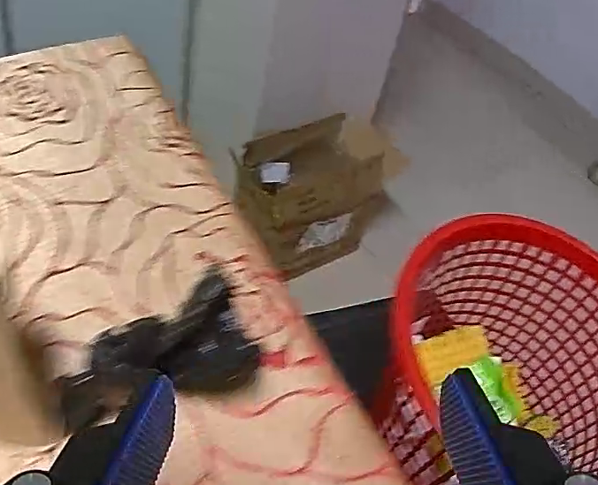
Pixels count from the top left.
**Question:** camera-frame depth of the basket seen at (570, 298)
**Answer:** 36.8 cm

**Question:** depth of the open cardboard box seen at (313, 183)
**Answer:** 100.0 cm

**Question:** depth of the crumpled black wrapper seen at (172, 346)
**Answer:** 20.0 cm

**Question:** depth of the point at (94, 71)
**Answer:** 37.4 cm

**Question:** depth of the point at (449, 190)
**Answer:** 144.2 cm

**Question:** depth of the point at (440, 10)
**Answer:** 217.4 cm

